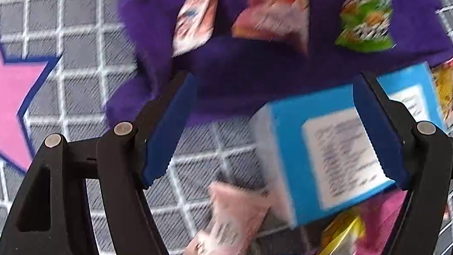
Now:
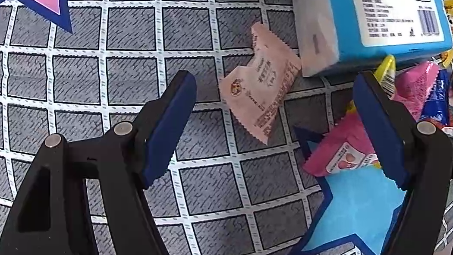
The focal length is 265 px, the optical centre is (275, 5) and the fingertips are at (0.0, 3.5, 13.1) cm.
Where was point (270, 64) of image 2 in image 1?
[231, 225]
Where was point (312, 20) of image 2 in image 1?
[272, 177]
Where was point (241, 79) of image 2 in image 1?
[203, 243]
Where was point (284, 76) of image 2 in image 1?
[249, 227]
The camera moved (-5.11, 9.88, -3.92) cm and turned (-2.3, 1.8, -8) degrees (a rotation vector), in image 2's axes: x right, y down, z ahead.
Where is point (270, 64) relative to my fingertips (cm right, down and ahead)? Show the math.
In image 1: (231, 225)
Lens distortion: too large to triangulate
Estimated depth: about 17.6 cm
Right of the camera = (x - centre x) * depth / focal length = (270 - 275) * 17.6 / 265 = -0.3 cm
Down from the camera = (y - centre y) * depth / focal length = (64 - 5) * 17.6 / 265 = 3.9 cm
From the fingertips = (right, down, depth) - fingertips = (-0.3, 3.9, 17.6) - (0.0, 3.5, 13.1) = (-0.3, 0.4, 4.5) cm
Is that point where the fingertips would close? no
